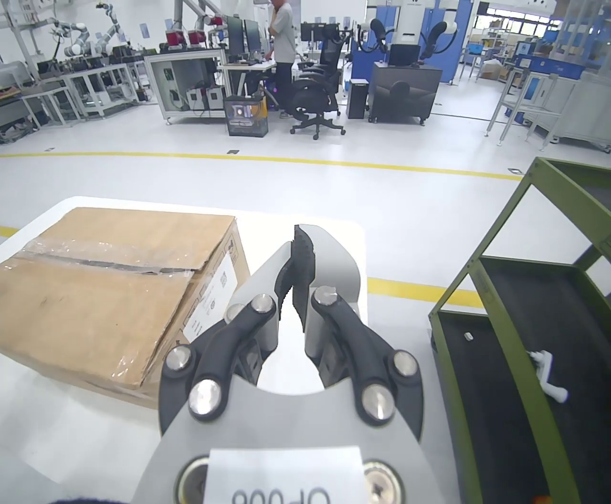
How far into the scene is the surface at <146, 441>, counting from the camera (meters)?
0.29 metres
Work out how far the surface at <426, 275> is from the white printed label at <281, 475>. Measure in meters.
1.39 metres
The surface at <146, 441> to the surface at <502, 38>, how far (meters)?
8.09 metres
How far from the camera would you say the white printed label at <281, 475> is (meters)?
0.04 metres
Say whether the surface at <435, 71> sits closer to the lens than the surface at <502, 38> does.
Yes
